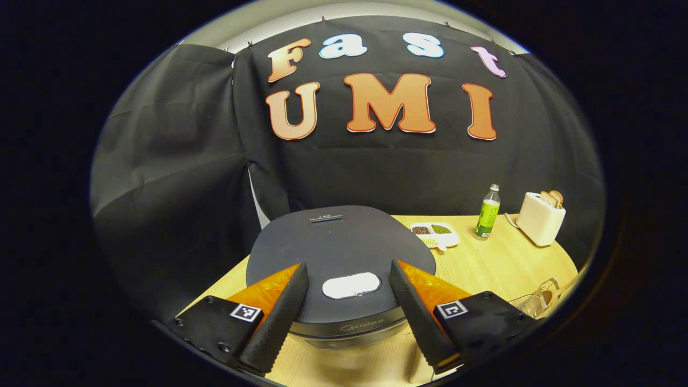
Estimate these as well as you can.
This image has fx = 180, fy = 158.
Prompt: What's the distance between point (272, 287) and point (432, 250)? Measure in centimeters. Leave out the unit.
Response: 46.3

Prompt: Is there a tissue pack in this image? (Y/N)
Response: N.

